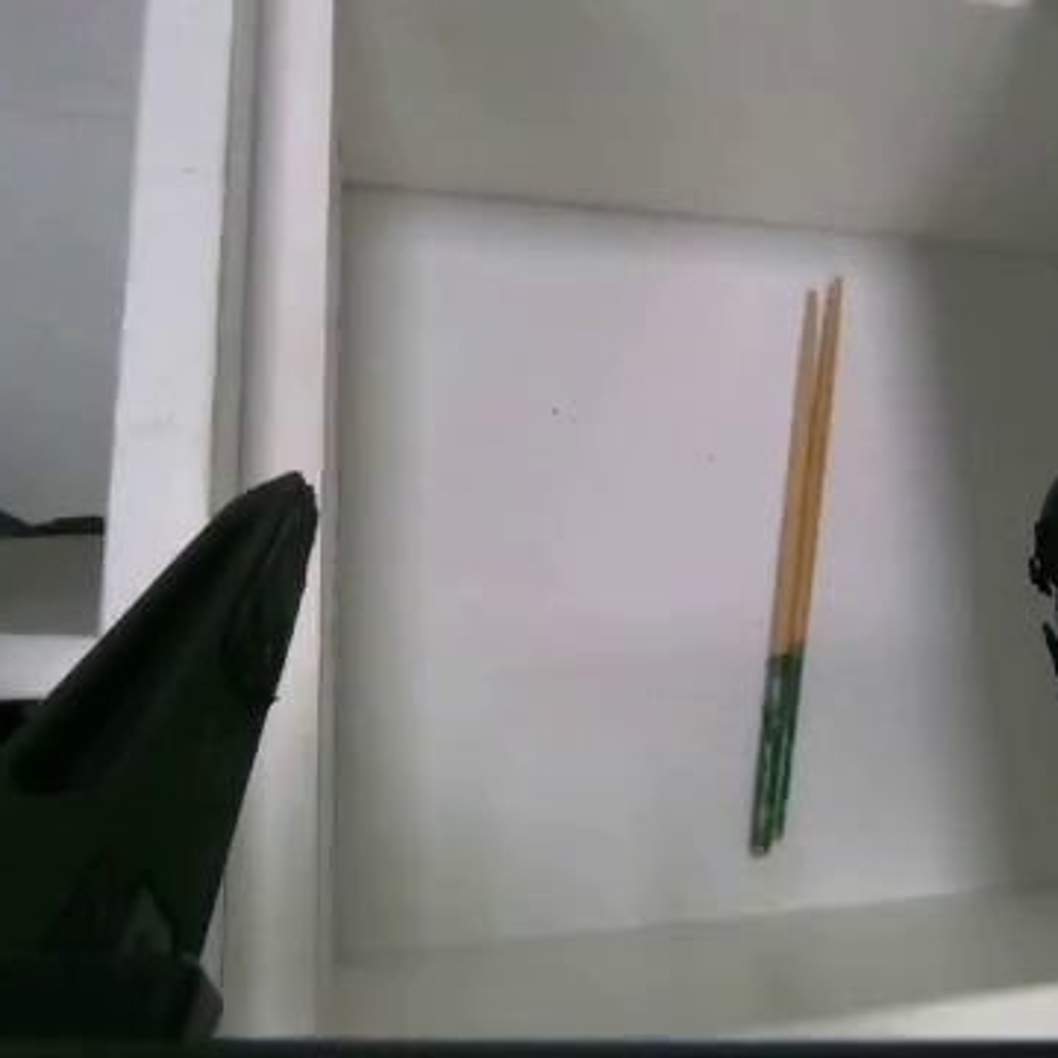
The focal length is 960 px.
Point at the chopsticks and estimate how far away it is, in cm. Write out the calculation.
Location: (792, 559)
Edges: (767, 851), (824, 290)
Size in pixels = sqrt((824 - 767)**2 + (851 - 290)**2) = 564 px
Actual size ~ 23.0 cm
Depth = focal length * actual size / size in pixels = 960 * 23.0 / 564 = 39.1 cm
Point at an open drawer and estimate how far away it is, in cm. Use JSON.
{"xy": [286, 442], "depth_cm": 21.5}
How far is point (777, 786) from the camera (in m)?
0.352
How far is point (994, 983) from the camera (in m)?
0.235
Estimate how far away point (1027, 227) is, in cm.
42.5
